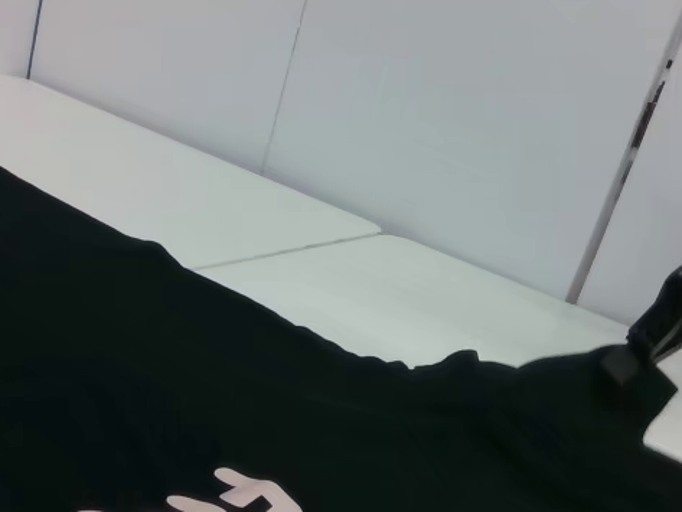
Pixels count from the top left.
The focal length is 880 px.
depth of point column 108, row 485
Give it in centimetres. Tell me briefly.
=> Estimated at 35.4 centimetres.
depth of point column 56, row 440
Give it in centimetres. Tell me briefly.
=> Estimated at 37.4 centimetres.
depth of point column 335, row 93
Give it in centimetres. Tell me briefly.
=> Estimated at 93.7 centimetres.
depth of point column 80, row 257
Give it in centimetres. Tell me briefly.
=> Estimated at 58.8 centimetres.
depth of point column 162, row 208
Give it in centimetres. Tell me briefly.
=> Estimated at 76.0 centimetres.
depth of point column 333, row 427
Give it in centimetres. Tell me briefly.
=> Estimated at 45.9 centimetres.
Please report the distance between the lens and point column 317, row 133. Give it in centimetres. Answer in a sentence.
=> Its depth is about 95.4 centimetres.
